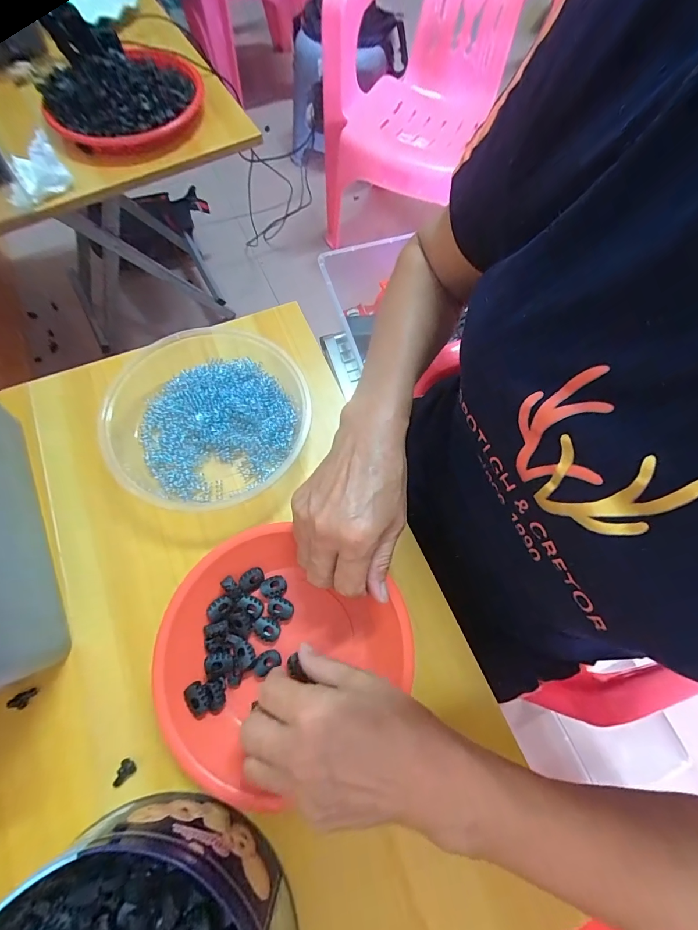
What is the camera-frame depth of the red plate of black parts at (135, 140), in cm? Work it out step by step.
Opposite edges: (75, 147), (193, 64)
Actual size across the view ≈ 23.6 cm
Size in the image = √((193 - 75)² + (147 - 64)²) = 144 px
Focal length ≈ 380 px
Depth = focal length · actual size / size in the image = 380 · 23.6 / 144 = 62.3 cm
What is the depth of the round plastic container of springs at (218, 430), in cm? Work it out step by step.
Opposite edges: (100, 418), (312, 418)
Actual size across the view ≈ 20.6 cm
Size in the image = 312 - 100 = 212 px
Depth = focal length · actual size / size in the image = 380 · 20.6 / 212 = 36.9 cm
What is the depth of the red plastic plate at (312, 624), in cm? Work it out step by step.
Opposite edges: (182, 768), (392, 579)
Actual size across the view ≈ 23.1 cm
Size in the image = √((392 - 182)² + (768 - 579)²) = 283 px
Depth = focal length · actual size / size in the image = 380 · 23.1 / 283 = 31.0 cm
